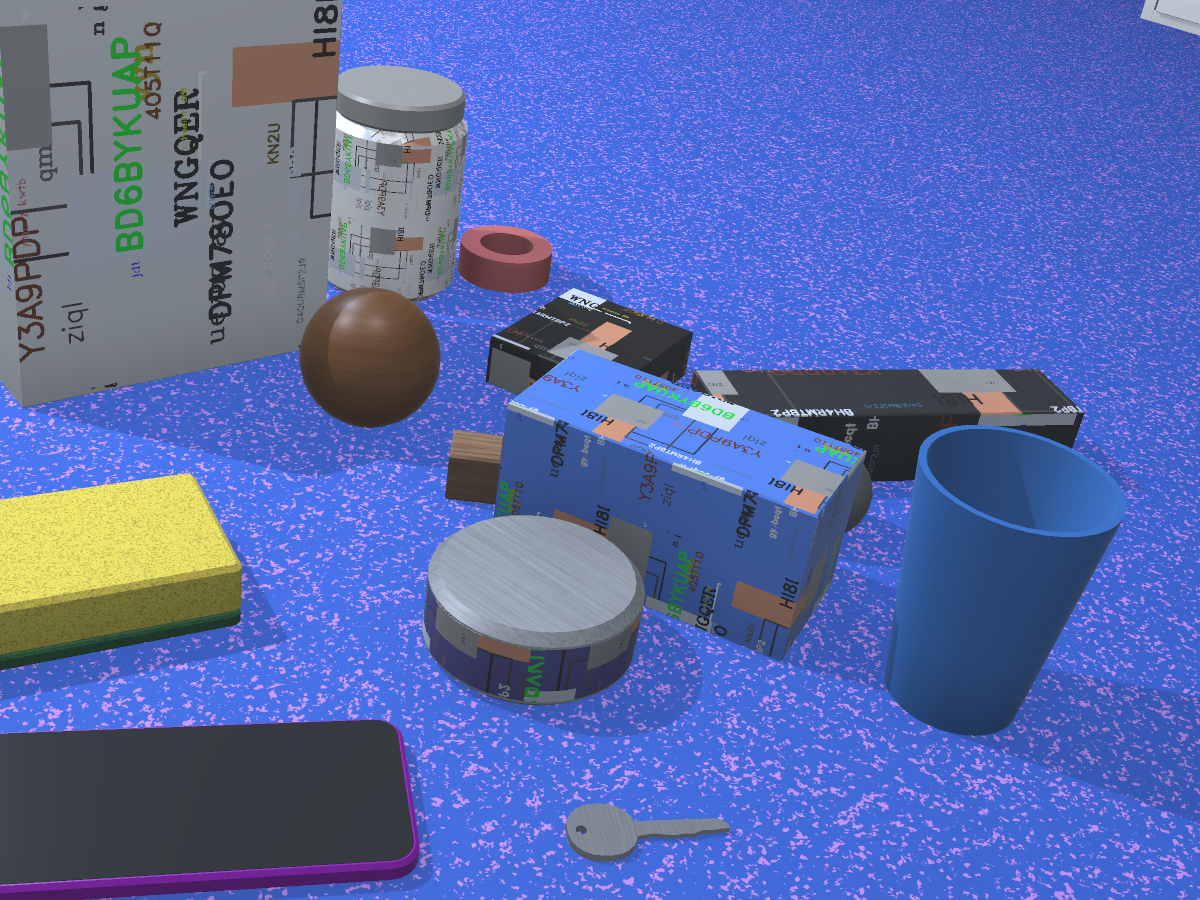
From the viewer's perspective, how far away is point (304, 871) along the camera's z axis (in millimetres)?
472

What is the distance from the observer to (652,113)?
1.208 metres

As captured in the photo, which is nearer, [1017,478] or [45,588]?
[45,588]

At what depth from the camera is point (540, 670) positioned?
1.812ft

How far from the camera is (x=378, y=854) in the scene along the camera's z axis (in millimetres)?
481

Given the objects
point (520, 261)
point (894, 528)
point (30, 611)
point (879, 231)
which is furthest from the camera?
point (879, 231)

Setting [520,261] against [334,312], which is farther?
[520,261]

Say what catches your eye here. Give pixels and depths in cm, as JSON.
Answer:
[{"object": "block", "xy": [474, 467], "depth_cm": 67.0}, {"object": "ball", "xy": [369, 357], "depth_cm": 68.1}]

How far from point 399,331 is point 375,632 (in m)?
0.160

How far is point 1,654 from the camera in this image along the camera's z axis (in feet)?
1.761

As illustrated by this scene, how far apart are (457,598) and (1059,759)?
0.795 feet

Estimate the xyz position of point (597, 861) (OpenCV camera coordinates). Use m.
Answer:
(-0.001, 0.138, 0.503)

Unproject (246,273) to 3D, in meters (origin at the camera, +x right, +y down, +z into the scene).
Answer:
(-0.174, -0.087, 0.736)

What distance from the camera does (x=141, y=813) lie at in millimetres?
481

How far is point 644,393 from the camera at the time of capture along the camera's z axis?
64.0 cm

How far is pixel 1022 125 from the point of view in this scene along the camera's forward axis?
1.329m

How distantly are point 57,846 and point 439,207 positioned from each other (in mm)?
445

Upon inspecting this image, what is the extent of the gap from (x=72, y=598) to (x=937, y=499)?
1.033 ft
